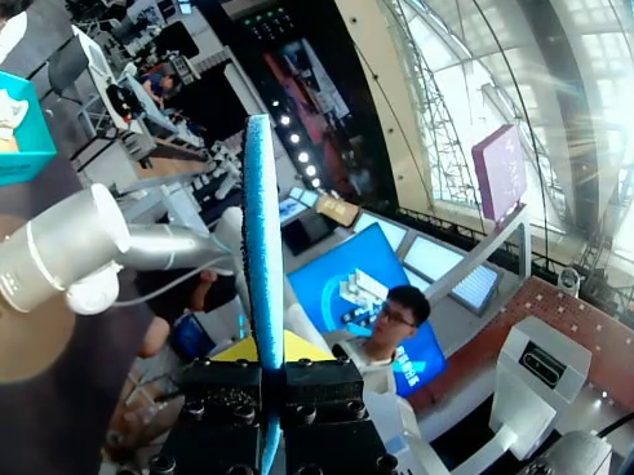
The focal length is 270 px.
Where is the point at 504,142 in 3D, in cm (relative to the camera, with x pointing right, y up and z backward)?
(149.9, 70.5, -168.1)

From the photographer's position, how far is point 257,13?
205.38 inches

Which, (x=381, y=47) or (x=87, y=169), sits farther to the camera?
(x=381, y=47)

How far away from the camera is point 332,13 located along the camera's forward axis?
4449mm

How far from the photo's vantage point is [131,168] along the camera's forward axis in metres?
1.972

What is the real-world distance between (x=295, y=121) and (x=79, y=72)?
567.5cm

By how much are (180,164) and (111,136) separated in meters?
2.356

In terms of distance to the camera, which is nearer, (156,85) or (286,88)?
(156,85)

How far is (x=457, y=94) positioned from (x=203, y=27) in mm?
6497

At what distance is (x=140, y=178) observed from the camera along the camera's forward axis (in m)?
2.083

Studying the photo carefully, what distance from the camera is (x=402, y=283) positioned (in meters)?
1.469

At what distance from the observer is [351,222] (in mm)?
5741

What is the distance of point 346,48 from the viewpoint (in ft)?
16.378

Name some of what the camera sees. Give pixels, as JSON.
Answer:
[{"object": "insole", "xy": [262, 232]}]

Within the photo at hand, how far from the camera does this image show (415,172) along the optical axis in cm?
614.0

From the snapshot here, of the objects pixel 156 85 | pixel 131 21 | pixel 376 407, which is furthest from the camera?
pixel 131 21

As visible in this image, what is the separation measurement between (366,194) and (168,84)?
17.317 feet

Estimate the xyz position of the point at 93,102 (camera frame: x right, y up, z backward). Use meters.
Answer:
(-2.449, 1.524, -2.011)
